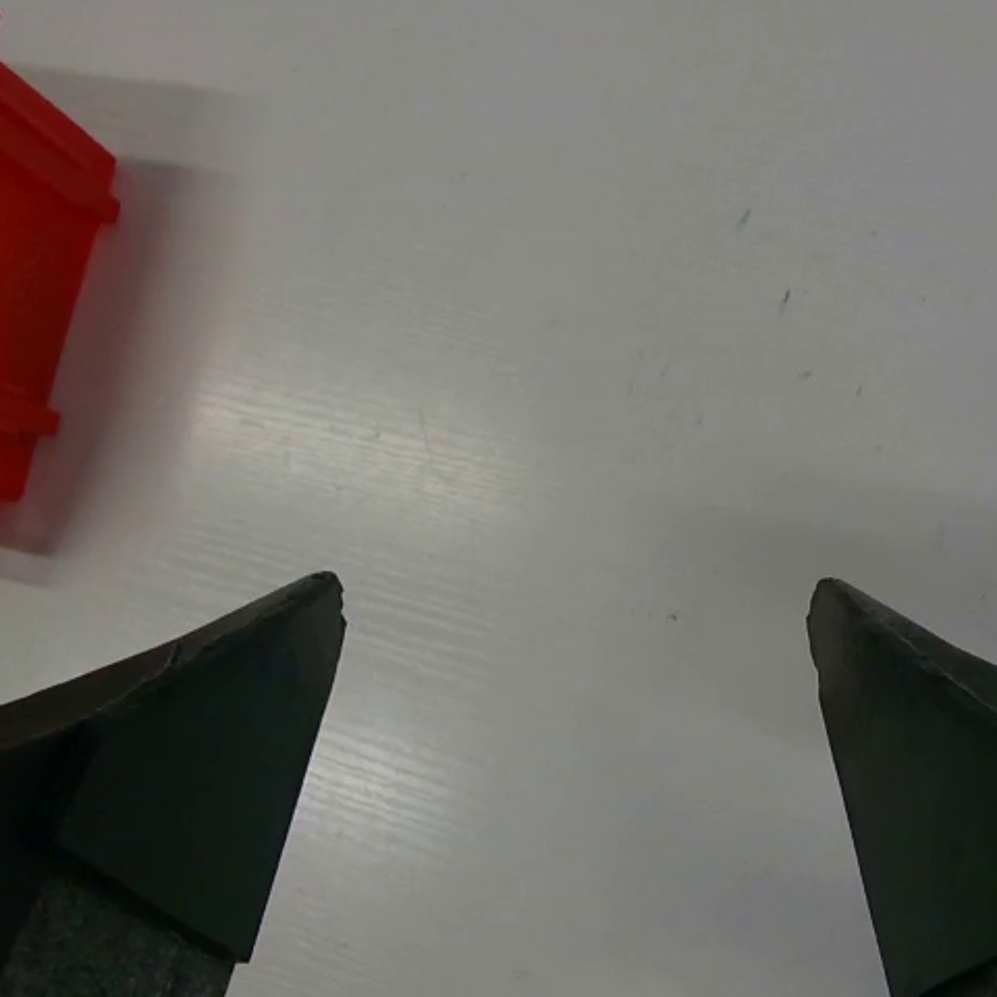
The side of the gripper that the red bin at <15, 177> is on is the left.
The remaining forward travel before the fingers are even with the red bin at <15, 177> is 18.1 cm.
